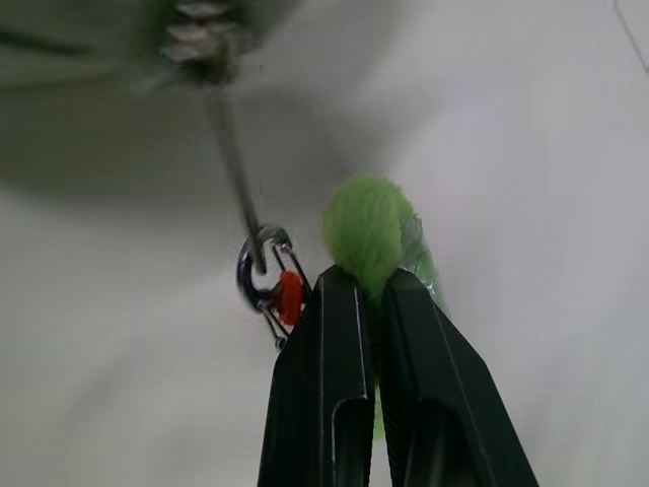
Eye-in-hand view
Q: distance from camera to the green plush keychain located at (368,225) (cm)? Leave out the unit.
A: 9
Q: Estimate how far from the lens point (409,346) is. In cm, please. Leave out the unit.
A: 7
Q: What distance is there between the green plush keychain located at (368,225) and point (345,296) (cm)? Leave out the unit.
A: 2
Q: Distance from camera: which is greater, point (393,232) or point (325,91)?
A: point (325,91)
